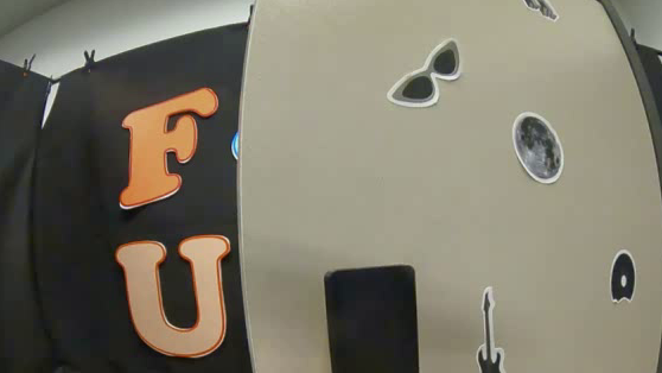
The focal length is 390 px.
The camera sees point (146, 334) at a depth of 75.3cm.
The camera is separated from point (659, 99) by 89.6cm.
The range from the camera to point (197, 49) is 93.1cm.
In this image, the depth of point (70, 208) is roughly 86.8cm.
